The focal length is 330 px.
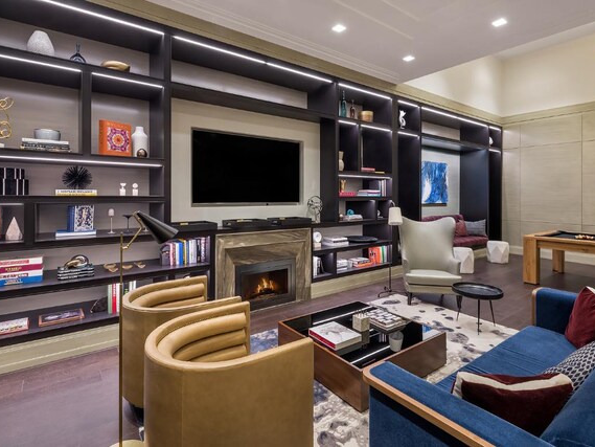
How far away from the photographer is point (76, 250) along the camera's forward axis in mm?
3246

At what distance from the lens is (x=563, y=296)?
234 cm

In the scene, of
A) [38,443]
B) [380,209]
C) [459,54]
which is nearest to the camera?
[38,443]

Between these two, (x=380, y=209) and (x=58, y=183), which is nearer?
(x=58, y=183)

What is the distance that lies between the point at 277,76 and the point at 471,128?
511 centimetres

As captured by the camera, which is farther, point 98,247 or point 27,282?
point 98,247

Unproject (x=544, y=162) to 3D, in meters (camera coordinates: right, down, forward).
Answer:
(5.34, -1.31, 6.97)

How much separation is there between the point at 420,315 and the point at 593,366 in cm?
236

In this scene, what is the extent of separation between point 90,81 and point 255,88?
1936 mm

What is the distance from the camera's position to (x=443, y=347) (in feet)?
8.25

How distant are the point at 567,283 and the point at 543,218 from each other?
2589mm

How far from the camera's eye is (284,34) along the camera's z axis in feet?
12.5

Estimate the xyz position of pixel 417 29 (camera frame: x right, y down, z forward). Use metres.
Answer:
(1.40, -2.25, 3.79)

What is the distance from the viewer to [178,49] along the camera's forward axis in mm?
3522

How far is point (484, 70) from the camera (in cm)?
726

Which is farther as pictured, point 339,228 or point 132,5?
point 339,228

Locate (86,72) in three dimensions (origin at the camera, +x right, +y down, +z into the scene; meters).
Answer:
(-1.80, -1.28, 2.88)

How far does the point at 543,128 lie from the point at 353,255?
539 centimetres

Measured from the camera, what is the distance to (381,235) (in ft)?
17.6

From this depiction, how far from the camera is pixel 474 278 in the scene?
5264 millimetres

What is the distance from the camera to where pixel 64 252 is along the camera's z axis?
3174 mm

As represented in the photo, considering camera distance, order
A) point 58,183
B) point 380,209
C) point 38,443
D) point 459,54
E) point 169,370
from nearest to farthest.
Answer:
point 169,370 → point 38,443 → point 58,183 → point 459,54 → point 380,209

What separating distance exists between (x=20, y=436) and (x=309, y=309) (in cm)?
269
